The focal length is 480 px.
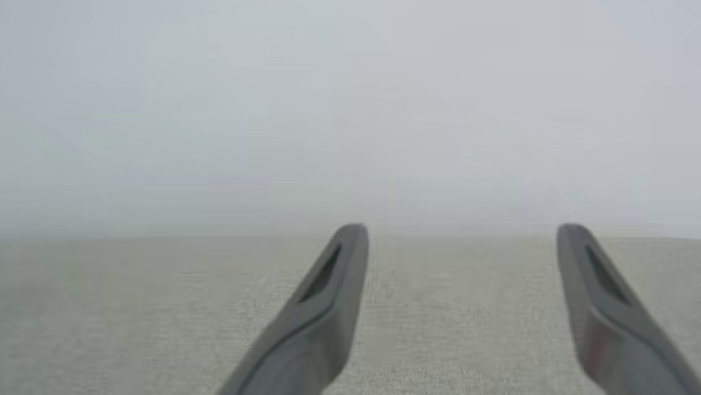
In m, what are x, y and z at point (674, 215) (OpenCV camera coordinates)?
(0.426, 0.022, 0.565)

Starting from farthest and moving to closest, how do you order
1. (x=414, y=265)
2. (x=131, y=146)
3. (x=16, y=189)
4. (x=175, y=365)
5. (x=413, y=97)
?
(x=16, y=189) > (x=131, y=146) > (x=413, y=97) > (x=414, y=265) > (x=175, y=365)

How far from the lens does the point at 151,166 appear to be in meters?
0.702

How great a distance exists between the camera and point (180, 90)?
64.1cm

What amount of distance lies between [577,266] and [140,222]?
2.445ft

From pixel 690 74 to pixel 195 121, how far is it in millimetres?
602

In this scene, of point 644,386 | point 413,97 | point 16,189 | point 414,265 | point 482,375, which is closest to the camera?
point 644,386

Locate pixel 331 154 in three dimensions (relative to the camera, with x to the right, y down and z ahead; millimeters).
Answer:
(-22, -55, 635)

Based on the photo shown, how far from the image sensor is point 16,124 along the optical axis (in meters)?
0.719

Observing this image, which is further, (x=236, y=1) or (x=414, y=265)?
(x=236, y=1)

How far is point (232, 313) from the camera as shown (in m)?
0.408

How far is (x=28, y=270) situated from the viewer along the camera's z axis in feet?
1.717

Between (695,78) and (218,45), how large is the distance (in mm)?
555

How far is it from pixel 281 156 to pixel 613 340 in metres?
0.598

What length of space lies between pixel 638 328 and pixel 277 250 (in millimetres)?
441

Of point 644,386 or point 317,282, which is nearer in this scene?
point 644,386

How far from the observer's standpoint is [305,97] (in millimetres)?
608

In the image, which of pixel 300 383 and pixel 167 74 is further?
pixel 167 74

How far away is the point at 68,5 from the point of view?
0.621 meters

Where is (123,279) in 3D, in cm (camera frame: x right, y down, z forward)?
(-19.9, 7.4, 47.8)

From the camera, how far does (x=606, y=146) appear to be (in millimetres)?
548

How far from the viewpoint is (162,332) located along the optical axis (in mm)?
398

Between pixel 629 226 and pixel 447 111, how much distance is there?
29.3 centimetres
